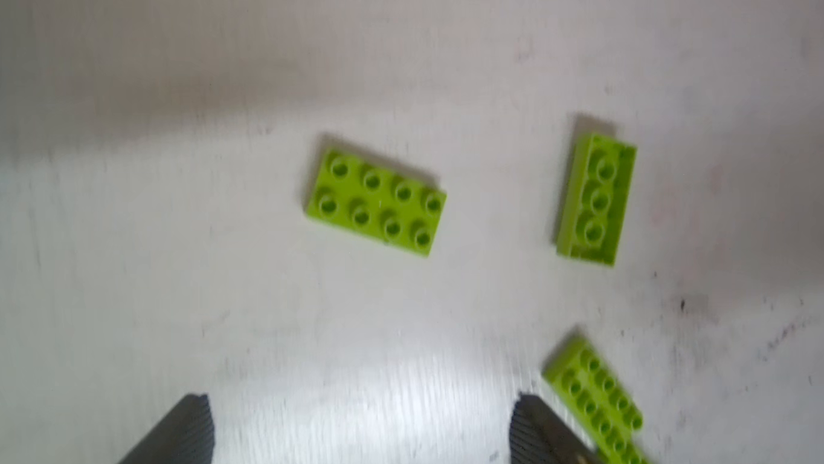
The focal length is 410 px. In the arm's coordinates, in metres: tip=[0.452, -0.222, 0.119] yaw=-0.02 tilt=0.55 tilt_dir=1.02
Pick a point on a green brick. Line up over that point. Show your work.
Green brick: pixel (386, 206)
Going straight down, the gripper lands at: (299, 301)
Gap right in the image: about 0.039 m
Gap up in the image: about 0.042 m
Image right, in the arm's axes = (cos(yaw), sin(yaw)) = (cos(-0.02), sin(-0.02)) = (1.000, -0.020)
Image up, in the arm's axes = (-sin(yaw), cos(yaw)) = (0.020, 1.000)
Move = gap right * image right + gap up * image up = 0.039 * (1.000, -0.020) + 0.042 * (0.020, 1.000) = (0.040, 0.041) m
Goal = tip + move = (0.452, -0.222) + (0.040, 0.041) = (0.492, -0.181) m
Distance to move = sqrt(0.040^2 + 0.041^2) = 0.057 m
Already lined up (within 0.02 m)? 0.057 >= 0.02, so no
